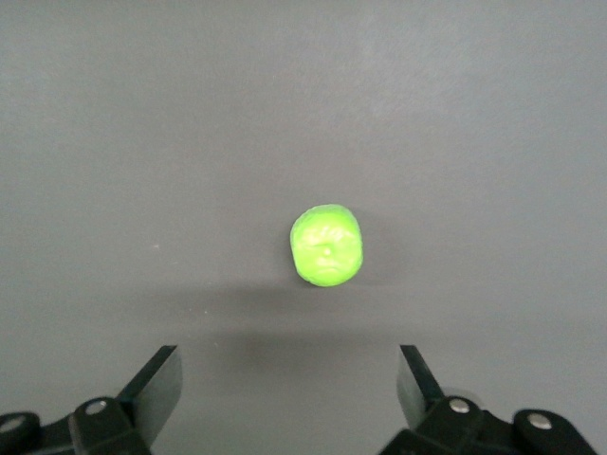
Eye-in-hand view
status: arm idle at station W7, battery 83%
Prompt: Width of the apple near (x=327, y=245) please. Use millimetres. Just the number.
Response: 60

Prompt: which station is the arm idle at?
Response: Station W7

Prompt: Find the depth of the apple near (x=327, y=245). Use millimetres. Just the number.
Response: 301

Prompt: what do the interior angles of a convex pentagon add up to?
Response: They add up to 540 degrees.

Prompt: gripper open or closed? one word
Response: Open

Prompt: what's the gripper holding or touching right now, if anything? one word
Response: Nothing

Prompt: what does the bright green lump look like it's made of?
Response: It looks like shiny plastic or something similar, such as modelling clay.

